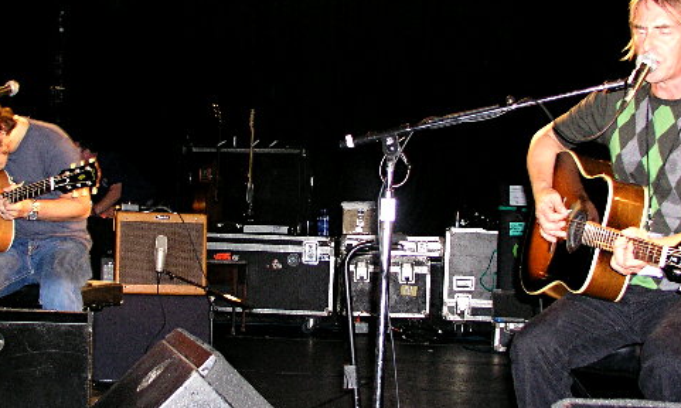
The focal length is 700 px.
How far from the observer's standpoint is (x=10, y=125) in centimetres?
409

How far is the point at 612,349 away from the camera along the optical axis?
9.19ft

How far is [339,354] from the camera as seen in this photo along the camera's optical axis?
6596mm

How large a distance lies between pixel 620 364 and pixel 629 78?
1146 millimetres

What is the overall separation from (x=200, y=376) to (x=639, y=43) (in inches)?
86.0

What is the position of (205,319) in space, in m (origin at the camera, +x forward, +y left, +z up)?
(5.59, 1.07, -0.92)

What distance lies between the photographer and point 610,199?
2820mm

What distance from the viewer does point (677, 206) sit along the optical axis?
2.77m

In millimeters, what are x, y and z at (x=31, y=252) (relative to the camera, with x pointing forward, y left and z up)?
(4185, 1847, -292)

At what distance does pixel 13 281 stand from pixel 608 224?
3284mm

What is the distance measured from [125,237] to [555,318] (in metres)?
4.02

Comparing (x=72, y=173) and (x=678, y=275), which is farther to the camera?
(x=72, y=173)

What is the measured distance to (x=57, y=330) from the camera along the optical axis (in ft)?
8.50

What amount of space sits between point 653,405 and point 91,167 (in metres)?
3.41

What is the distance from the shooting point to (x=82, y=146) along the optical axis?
7617 millimetres

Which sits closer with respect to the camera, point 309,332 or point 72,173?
point 72,173

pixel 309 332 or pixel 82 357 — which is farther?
pixel 309 332

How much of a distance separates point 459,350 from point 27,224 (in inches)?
176

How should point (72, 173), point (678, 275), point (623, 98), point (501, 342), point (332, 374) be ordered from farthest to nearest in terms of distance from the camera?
1. point (501, 342)
2. point (332, 374)
3. point (72, 173)
4. point (623, 98)
5. point (678, 275)

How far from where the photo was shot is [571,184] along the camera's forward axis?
323 cm

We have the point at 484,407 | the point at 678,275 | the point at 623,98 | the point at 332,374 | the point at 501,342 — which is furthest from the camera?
the point at 501,342

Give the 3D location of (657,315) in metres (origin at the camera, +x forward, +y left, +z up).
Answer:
(2.73, -1.23, -0.43)

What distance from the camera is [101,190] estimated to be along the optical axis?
25.3 ft
